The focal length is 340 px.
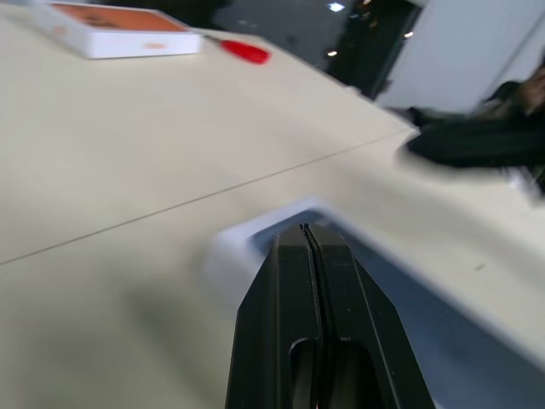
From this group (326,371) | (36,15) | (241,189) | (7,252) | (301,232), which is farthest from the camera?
(36,15)

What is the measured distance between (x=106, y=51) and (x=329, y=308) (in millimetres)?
429

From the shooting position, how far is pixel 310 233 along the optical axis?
0.084 meters

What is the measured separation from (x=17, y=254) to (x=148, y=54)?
35.4cm

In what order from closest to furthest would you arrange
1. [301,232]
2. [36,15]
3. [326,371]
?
[326,371]
[301,232]
[36,15]

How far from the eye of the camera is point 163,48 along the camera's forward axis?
45.5cm

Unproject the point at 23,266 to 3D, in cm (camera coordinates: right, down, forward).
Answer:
(-11.9, 2.9, 15.8)

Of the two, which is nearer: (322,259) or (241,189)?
(322,259)

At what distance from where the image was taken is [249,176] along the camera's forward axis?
27.9 cm

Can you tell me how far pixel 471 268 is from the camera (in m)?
0.274

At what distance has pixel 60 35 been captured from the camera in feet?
1.190

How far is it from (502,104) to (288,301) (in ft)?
0.585

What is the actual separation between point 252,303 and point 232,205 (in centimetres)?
18.0

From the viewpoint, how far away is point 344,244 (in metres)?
0.079

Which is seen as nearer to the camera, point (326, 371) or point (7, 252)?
point (326, 371)

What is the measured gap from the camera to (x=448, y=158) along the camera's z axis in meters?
0.169

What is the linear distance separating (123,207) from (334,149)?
0.247 m

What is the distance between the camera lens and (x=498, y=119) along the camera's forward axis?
171mm

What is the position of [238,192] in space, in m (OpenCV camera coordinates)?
(-0.027, -0.010, 0.257)

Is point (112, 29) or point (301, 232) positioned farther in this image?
point (112, 29)

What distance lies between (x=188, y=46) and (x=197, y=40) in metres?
0.019

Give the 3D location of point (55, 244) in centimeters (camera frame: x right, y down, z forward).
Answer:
(-11.3, 2.0, 17.2)

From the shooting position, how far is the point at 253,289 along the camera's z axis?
0.228ft
